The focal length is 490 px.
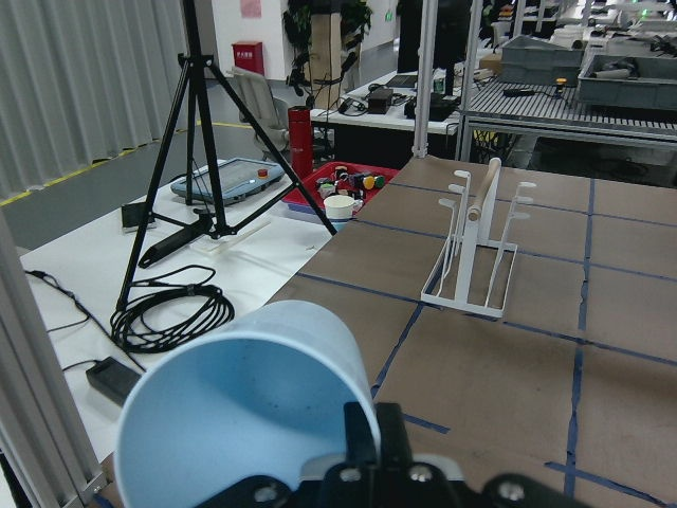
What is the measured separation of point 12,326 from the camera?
0.394m

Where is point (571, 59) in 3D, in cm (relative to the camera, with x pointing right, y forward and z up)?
(97.4, 206.7, 83.0)

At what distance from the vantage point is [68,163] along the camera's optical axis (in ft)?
12.046

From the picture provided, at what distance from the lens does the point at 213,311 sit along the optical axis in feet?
2.950

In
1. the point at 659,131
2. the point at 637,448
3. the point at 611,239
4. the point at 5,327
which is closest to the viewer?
the point at 5,327

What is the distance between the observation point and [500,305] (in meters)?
0.797

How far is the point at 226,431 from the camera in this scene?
19.9 cm

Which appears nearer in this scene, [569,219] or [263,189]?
[569,219]

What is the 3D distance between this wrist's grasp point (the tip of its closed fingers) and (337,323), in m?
0.054

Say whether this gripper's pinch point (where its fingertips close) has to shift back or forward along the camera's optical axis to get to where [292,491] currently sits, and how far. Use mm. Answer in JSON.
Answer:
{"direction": "back", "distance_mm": 52}

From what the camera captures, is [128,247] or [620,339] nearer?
[620,339]

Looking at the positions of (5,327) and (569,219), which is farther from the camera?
(569,219)

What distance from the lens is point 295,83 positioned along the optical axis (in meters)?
2.111

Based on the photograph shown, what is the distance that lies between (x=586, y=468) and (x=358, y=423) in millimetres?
509

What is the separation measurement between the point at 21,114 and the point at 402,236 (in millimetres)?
3346

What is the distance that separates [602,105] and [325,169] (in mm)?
1114

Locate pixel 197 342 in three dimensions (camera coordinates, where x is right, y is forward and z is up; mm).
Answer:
(-44, 151, -26)

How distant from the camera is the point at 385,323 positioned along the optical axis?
2.513 ft

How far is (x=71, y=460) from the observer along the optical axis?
47.5 cm

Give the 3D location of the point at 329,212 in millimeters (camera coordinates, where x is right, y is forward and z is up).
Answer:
(-27, 1140, 103)

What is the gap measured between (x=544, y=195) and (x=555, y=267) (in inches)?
13.42

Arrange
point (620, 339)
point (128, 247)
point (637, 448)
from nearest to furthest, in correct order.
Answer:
point (637, 448) < point (620, 339) < point (128, 247)

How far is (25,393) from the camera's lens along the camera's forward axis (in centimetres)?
41.6

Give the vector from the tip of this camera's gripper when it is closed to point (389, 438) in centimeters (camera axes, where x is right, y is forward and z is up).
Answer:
(0.1, -2.8, 0.8)

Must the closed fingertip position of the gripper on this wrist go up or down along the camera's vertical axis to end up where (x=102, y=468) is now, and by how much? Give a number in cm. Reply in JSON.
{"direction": "down", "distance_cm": 16.6}

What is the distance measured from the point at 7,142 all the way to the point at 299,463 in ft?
12.627

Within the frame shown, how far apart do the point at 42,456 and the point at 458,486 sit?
46.0 centimetres
